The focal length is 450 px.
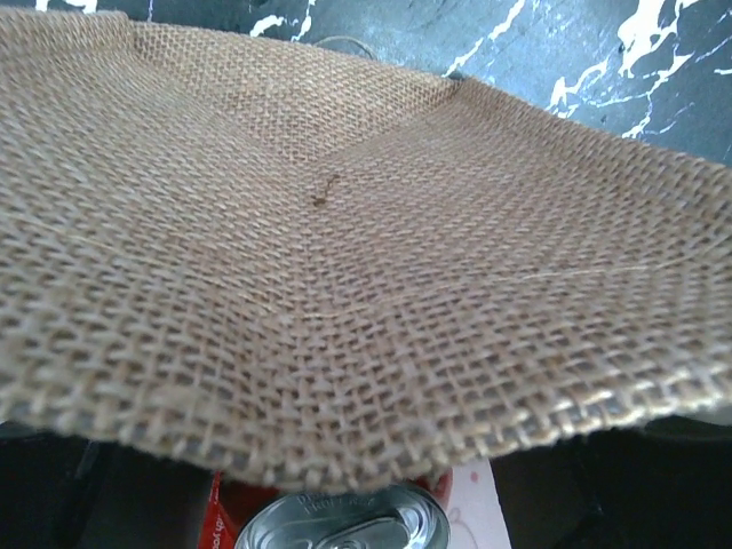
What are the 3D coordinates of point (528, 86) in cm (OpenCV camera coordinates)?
(6.8, -7.6, 17.7)

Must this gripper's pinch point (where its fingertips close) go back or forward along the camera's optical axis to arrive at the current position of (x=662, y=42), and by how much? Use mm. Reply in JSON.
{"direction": "forward", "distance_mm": 27}

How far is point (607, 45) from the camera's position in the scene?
0.174 metres

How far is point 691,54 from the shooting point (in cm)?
18.0

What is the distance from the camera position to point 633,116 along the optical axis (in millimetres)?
188

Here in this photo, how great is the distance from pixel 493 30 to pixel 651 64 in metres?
0.069

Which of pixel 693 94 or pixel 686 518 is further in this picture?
pixel 693 94

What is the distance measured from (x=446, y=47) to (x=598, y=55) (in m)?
0.062

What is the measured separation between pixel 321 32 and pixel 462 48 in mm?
53

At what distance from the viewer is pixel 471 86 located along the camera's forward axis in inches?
5.72

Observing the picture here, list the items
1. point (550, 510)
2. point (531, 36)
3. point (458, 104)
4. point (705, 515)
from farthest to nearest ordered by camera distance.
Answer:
point (531, 36) → point (458, 104) → point (550, 510) → point (705, 515)

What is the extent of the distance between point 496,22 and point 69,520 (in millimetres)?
190

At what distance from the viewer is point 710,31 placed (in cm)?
17.7

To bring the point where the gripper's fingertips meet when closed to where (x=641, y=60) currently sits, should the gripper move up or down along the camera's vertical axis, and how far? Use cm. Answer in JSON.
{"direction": "up", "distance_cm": 10.6}

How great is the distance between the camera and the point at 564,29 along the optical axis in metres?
0.169

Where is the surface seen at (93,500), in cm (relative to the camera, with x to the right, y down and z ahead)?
(-4.1, 3.4, 6.8)

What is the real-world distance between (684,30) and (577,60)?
1.74 inches

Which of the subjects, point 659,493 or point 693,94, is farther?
point 693,94

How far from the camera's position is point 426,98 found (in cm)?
14.2

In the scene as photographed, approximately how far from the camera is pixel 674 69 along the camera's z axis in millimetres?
181

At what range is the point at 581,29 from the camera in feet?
0.559

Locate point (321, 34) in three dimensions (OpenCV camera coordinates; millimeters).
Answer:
(-13, -87, 160)

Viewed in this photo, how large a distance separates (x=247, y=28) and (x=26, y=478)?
0.151 meters

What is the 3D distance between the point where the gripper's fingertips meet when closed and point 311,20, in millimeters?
111

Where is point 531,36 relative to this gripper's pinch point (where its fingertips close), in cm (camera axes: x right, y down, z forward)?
(6.8, -11.1, 2.0)

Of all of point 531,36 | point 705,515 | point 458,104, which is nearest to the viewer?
point 705,515

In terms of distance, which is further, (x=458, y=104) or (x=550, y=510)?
(x=458, y=104)
